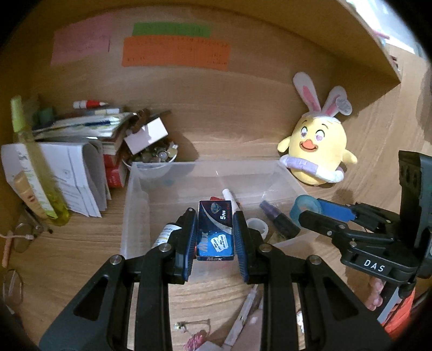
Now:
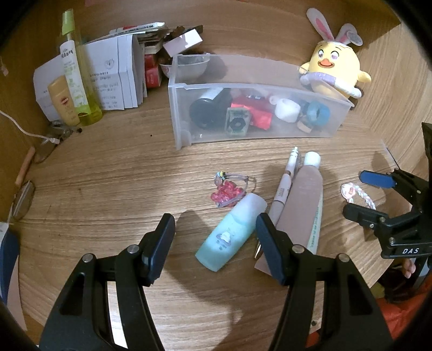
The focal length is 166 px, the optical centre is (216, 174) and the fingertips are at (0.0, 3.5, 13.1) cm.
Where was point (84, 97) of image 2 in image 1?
[48, 203]
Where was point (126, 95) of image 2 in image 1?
[88, 204]
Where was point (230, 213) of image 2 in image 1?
out of view
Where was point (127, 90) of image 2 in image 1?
[88, 202]
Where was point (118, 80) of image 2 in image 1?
[77, 191]
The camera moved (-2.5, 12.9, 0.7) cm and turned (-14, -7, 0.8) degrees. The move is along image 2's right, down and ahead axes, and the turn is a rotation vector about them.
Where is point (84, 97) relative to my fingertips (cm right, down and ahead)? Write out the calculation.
Match in image 1: (48, 203)
Lens distortion: too large to triangulate
Estimated depth ≈ 18.0 cm
Right of the camera ≈ -20.9 cm
Down from the camera ≈ -12.3 cm
From the fingertips = (right, down, depth) - fingertips = (-20.9, -12.3, 18.0) - (0.0, 3.5, 13.1) = (-20.9, -15.8, 4.9) cm
If I closed now, would that point be between the fingertips? no
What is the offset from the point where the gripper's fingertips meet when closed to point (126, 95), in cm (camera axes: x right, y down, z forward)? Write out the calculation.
Match in image 1: (88, 204)
Lens distortion: too large to triangulate
Estimated depth ≈ 22.2 cm
Right of the camera ≈ -14.7 cm
Down from the camera ≈ -13.1 cm
From the fingertips = (right, down, depth) - fingertips = (-14.7, -13.1, 22.2) - (0.0, 3.5, 13.1) = (-14.7, -16.6, 9.1) cm
If I closed now, would that point be between the fingertips? no
